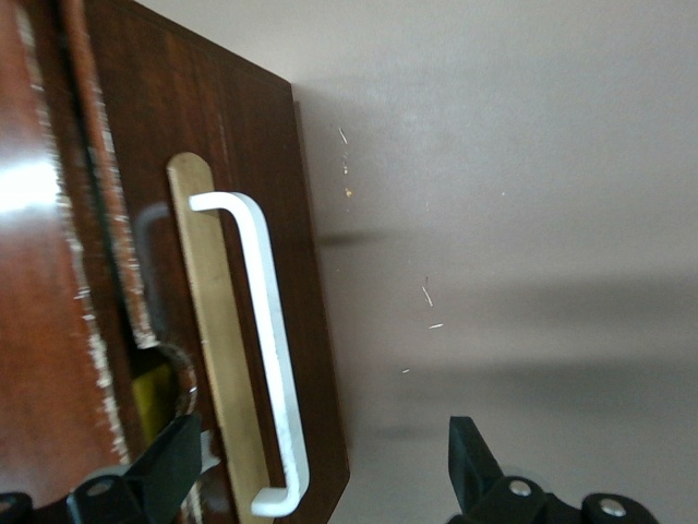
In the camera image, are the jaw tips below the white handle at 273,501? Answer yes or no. no
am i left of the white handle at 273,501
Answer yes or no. no
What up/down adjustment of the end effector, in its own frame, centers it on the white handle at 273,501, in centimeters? 5.8 down
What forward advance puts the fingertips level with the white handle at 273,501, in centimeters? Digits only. 4.0
